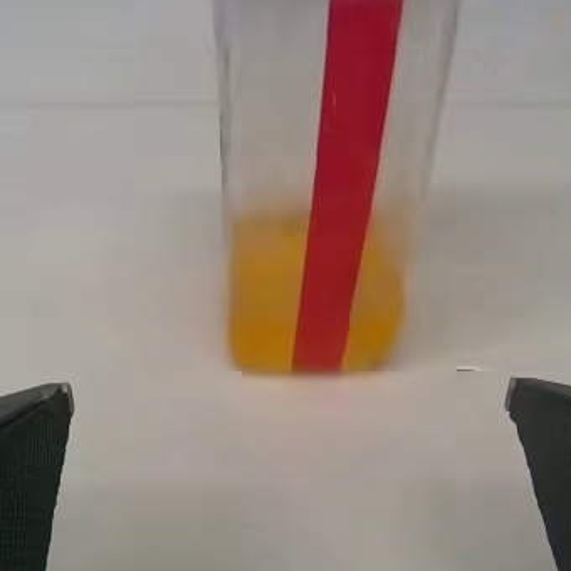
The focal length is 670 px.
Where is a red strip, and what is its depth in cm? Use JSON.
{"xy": [355, 150], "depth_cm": 12.2}
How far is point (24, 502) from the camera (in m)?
0.080
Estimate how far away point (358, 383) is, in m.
0.152
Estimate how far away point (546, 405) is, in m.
0.092
